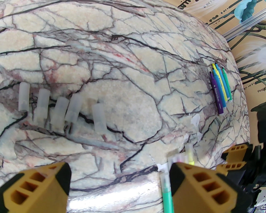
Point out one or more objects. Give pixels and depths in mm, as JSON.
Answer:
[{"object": "marble-look table", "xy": [133, 51], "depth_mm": 230}]

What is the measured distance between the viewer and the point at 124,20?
0.242 meters

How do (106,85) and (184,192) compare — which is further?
(106,85)

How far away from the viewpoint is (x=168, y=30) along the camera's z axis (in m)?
0.291

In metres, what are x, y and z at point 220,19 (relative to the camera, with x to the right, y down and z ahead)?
(0.480, -0.396, 0.424)

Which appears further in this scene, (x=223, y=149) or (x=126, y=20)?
(x=223, y=149)

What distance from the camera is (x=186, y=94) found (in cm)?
25.7

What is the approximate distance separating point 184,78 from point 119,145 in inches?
7.55

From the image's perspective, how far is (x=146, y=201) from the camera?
177 millimetres

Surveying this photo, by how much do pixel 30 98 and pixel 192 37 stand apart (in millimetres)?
416

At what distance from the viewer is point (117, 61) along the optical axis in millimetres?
213

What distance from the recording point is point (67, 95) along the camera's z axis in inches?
6.85

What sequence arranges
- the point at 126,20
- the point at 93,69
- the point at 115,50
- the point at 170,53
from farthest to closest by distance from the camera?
the point at 170,53 → the point at 126,20 → the point at 115,50 → the point at 93,69

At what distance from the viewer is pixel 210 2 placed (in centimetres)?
33.4

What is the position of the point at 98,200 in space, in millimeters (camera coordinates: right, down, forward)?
(-31, 137, 153)

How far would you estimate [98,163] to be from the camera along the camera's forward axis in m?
0.168

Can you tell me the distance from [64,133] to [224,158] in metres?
0.294

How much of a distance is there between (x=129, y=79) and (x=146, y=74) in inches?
1.39
